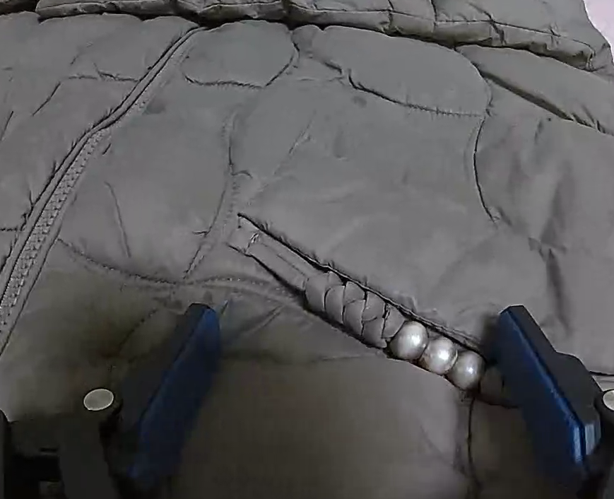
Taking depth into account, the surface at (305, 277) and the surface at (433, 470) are 6.1 cm apart.
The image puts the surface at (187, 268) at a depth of 12.2 cm.
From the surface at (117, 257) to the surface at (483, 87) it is 16.7 cm.
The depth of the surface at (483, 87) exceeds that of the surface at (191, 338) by 8.4 cm.
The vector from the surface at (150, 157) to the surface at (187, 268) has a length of 5.1 cm.
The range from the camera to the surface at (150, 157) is 14.8 cm.
